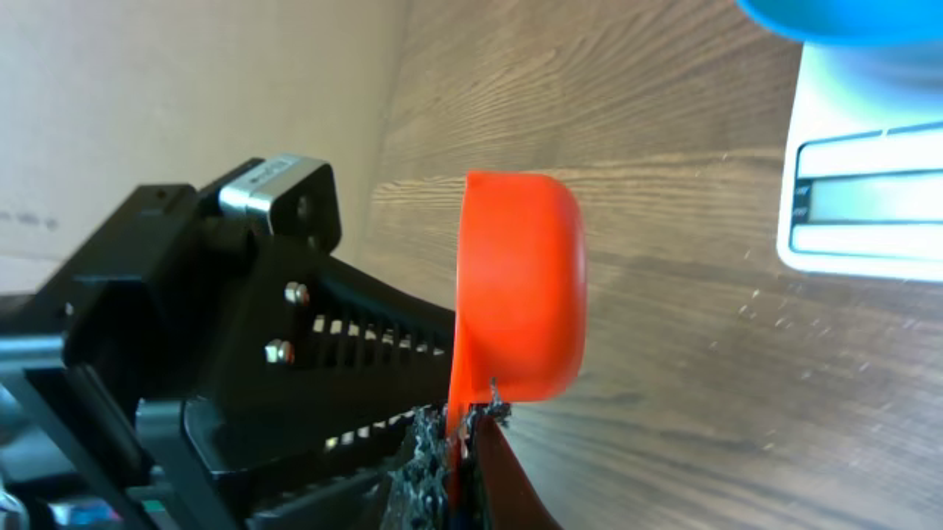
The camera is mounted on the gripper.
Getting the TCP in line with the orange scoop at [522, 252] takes zero inches to the right and one inch up.
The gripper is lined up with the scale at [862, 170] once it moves seven inches to the right and one inch up.
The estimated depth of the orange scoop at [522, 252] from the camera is four inches.
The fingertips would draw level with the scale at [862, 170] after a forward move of six inches.
